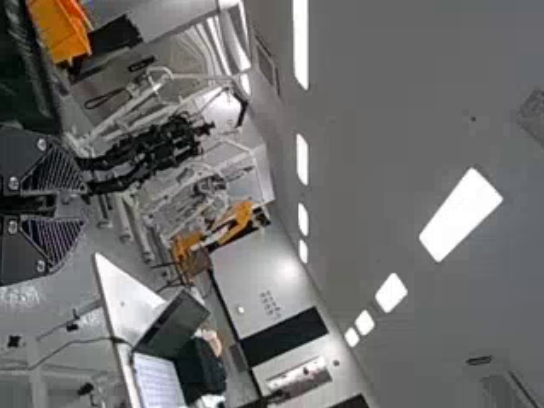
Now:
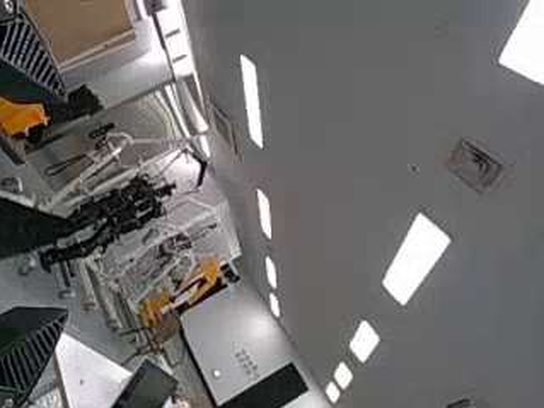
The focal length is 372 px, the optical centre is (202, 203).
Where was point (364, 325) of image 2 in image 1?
[392, 277]
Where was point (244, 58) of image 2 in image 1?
out of view
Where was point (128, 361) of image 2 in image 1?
[160, 291]
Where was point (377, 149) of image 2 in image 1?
[435, 96]
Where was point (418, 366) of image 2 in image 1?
[444, 321]
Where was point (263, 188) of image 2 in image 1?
[304, 133]
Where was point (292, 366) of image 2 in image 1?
[314, 310]
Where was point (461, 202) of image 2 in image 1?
[522, 159]
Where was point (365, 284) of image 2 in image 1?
[400, 238]
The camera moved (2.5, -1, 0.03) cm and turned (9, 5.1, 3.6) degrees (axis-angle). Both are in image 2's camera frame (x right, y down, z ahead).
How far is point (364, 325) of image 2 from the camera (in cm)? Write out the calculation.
In image 1: (392, 277)
Lens distortion: small
Corrected for the turn = (392, 277) rotated by (-9, -5.1, -3.6) degrees = (365, 324)
Parallax in x = 365 − 364 = 1 px, too small to triangulate
Depth ≈ 462.1 cm
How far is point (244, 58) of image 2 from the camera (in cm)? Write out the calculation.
In image 1: out of view, so can't triangulate
Depth ≈ 405.3 cm
